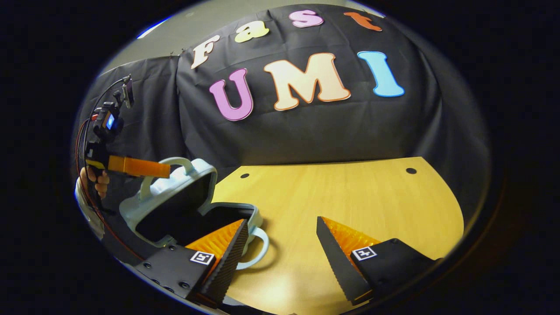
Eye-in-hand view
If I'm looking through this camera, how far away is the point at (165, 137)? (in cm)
74.6

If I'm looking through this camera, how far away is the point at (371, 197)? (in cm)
42.1

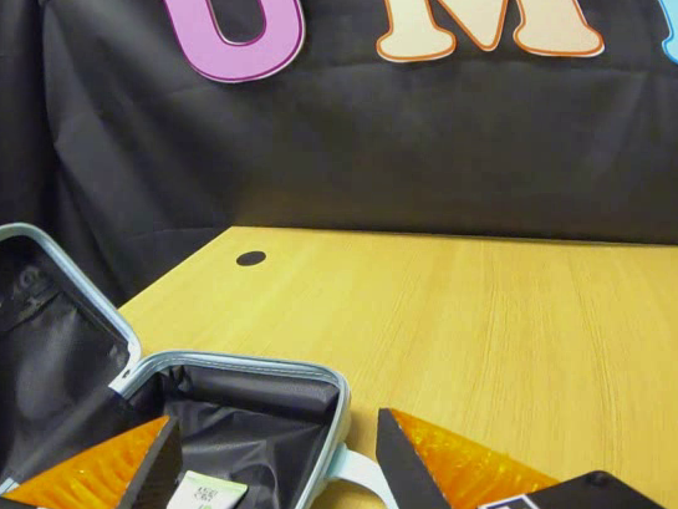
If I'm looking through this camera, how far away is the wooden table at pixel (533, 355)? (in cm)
42.9

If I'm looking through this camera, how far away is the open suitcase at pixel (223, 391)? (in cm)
37.5

